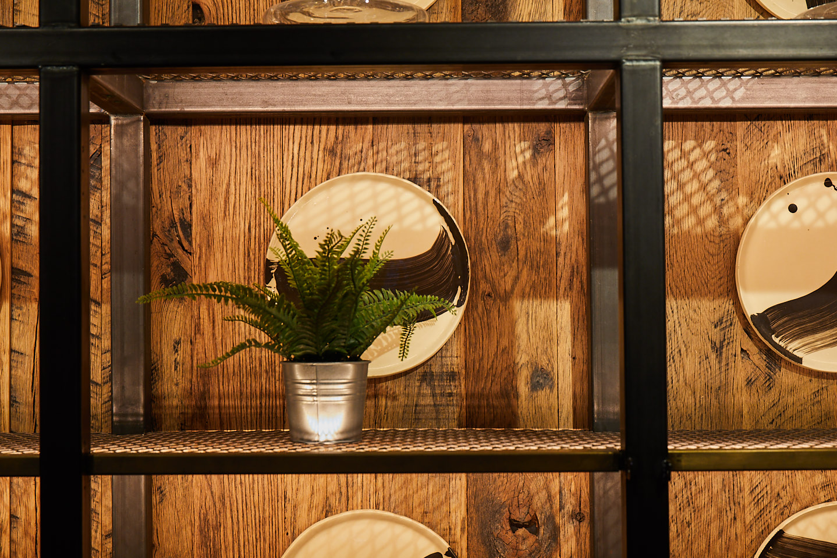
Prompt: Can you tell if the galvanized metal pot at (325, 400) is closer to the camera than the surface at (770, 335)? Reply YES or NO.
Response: YES

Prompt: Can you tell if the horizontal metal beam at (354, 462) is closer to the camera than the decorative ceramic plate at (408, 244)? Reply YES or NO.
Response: YES

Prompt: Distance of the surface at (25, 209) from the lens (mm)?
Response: 1323 millimeters

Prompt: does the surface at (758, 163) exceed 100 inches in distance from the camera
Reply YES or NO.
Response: NO

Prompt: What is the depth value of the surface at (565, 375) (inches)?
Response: 51.8 inches

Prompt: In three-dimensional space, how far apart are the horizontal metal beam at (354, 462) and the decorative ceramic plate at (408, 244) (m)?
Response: 0.406 meters

